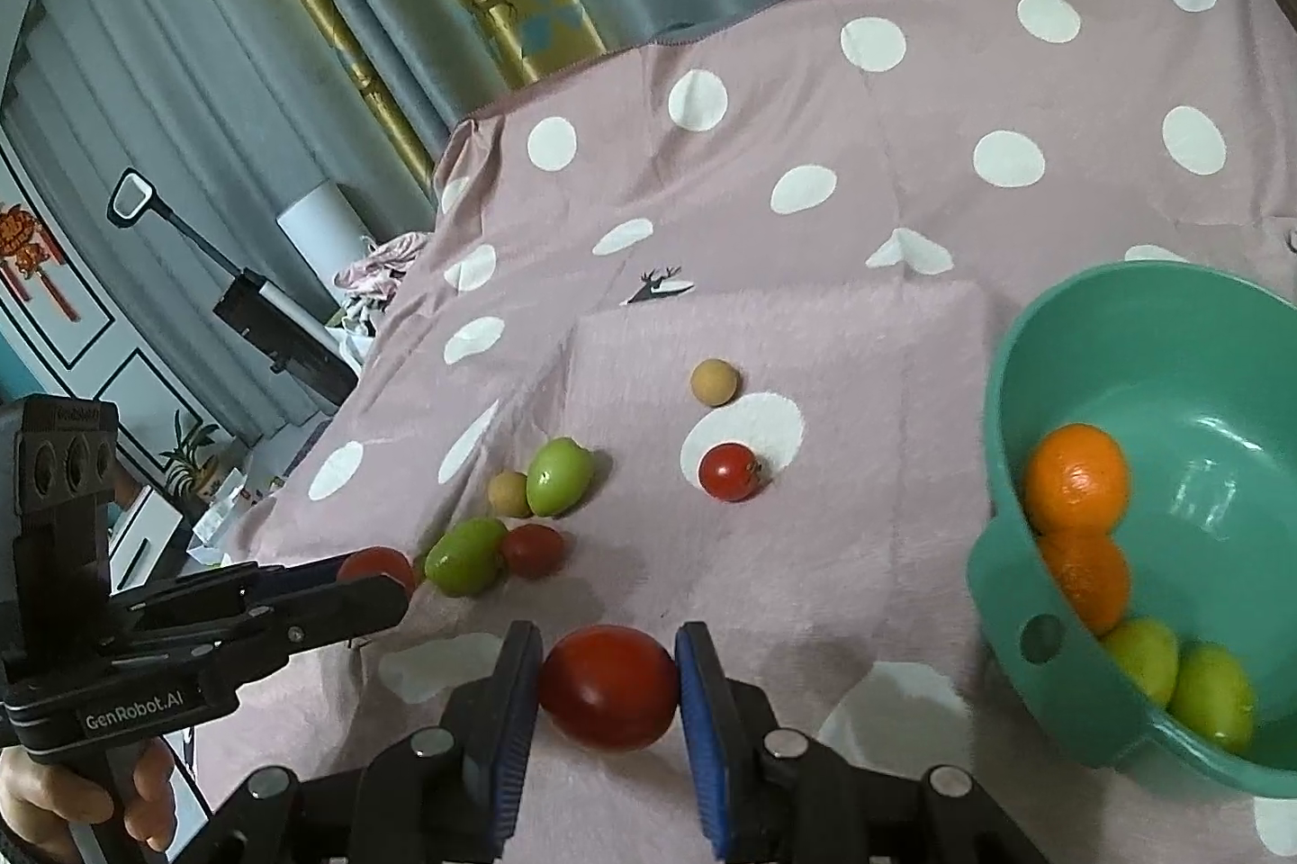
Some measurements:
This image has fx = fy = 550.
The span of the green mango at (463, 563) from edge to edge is 0.049 metres.
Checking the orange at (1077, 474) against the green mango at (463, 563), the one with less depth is the orange.
